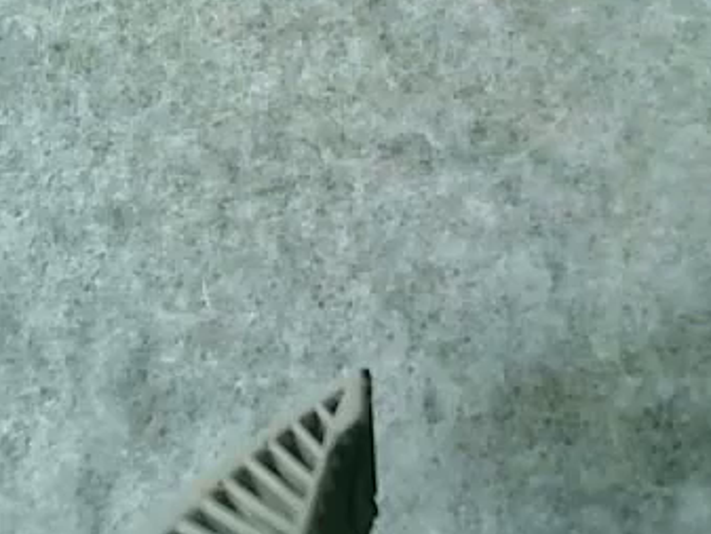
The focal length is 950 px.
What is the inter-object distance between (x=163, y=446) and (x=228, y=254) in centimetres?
3.5

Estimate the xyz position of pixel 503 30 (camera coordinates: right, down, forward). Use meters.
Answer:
(0.025, -0.041, 0.162)

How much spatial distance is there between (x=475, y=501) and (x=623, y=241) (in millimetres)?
47

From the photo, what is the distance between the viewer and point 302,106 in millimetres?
173

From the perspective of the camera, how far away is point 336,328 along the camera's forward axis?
162 millimetres

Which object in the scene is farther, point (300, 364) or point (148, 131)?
point (148, 131)

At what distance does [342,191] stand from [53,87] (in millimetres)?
66

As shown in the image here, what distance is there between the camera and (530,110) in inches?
6.20

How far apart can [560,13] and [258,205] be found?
0.206 feet

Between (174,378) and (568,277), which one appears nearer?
(568,277)

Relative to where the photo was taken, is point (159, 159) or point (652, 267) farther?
point (159, 159)

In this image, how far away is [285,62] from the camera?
17.6 centimetres

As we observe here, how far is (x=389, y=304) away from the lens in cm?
16.0

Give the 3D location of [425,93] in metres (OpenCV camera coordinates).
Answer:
(0.012, -0.030, 0.165)

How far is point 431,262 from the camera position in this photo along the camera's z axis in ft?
0.521

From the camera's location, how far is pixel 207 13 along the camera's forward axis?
18.5 centimetres

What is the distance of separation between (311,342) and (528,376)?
38mm

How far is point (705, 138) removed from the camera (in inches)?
5.73

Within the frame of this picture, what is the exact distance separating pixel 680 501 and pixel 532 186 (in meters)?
0.054

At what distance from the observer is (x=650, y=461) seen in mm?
140

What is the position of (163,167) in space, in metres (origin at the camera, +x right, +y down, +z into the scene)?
(-0.035, -0.018, 0.182)
